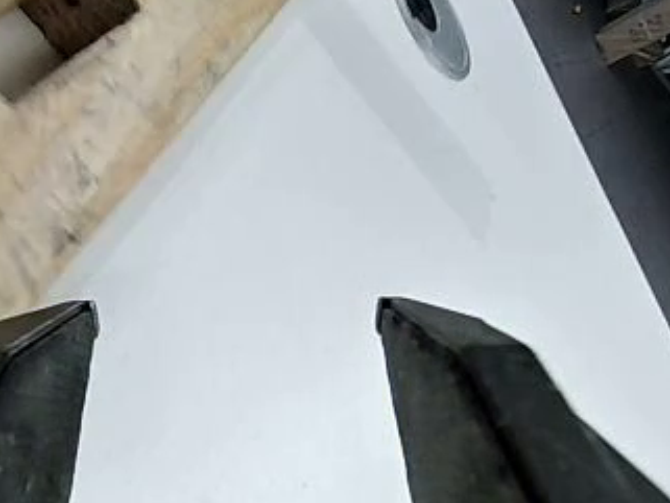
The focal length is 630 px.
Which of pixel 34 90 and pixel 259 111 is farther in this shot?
pixel 259 111

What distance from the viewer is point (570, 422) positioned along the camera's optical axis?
0.06 metres

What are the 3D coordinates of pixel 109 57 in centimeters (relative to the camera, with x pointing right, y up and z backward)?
(-4.0, 3.4, -10.9)

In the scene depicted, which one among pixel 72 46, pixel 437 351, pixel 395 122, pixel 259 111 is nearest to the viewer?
pixel 437 351

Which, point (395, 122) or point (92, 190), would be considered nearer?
point (92, 190)

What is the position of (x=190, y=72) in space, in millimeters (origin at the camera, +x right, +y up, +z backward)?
(-29, 36, -125)

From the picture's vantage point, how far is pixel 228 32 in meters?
0.14

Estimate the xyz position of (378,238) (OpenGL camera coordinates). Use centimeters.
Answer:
(1.3, 0.4, -19.7)

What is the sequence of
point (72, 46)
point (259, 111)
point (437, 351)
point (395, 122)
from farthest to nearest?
point (395, 122), point (259, 111), point (72, 46), point (437, 351)

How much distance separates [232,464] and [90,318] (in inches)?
2.10

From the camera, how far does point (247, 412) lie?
133 millimetres

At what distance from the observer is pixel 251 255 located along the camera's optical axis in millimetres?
150

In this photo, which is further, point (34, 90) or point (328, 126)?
point (328, 126)

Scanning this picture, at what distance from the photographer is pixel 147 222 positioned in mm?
127

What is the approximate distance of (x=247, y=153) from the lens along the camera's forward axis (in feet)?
0.53

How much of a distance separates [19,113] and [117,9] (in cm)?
2.9

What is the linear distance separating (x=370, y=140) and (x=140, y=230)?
10.8 cm

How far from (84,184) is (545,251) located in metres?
0.23

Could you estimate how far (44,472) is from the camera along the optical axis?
3.01 inches

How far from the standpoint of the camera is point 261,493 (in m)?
0.13

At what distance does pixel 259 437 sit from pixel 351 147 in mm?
103

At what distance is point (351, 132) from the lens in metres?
0.21

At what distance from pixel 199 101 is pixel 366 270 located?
0.261 ft
